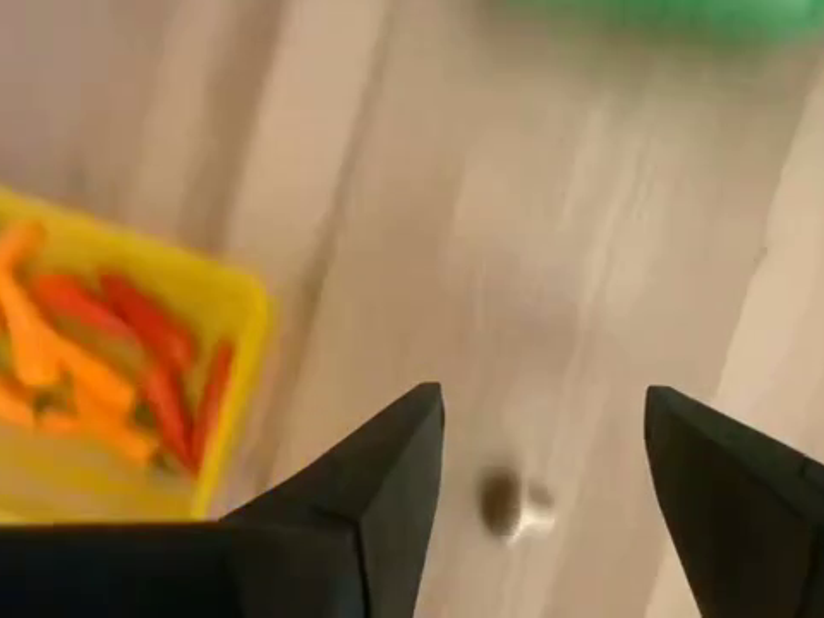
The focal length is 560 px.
Query: My fingers vs the yellow basket seen at (21, 478): how far apart, left to right? Use inches. Round it.
Result: left by 9 in
Query: How far must I push the gripper forward so the fingertips line up with the yellow basket seen at (21, 478)? Use inches. Round it.
Result: ~4 in
